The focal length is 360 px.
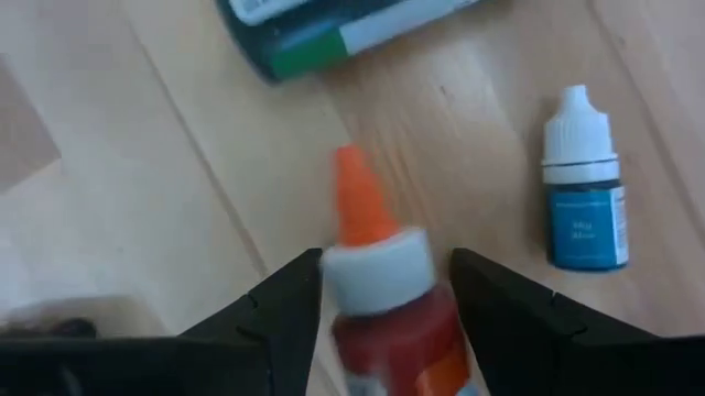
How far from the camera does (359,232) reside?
3.62 inches

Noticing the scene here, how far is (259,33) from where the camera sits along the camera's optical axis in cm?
8.3

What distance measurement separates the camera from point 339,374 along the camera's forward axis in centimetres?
11.6

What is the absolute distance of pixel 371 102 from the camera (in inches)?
4.16

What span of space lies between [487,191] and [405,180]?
0.024 m

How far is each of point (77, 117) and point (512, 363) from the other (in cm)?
14.1

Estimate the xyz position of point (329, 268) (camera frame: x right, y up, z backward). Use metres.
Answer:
(-0.006, -0.017, -0.090)

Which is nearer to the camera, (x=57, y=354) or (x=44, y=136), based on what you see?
(x=57, y=354)

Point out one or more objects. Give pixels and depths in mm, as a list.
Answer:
- dark green bottle (329, 22): 82 mm
- tiny blue dropper (583, 204): 89 mm

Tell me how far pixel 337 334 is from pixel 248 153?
0.196 feet

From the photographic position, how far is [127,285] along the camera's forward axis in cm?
11.9

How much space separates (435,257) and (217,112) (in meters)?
0.080

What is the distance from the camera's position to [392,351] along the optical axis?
82 mm

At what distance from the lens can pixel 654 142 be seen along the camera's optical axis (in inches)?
3.96

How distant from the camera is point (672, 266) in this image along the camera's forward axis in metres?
0.104

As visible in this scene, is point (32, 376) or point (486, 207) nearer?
point (32, 376)

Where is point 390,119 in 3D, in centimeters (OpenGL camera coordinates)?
(1.1, 2.4, -10.6)

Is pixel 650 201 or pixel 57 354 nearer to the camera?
pixel 57 354
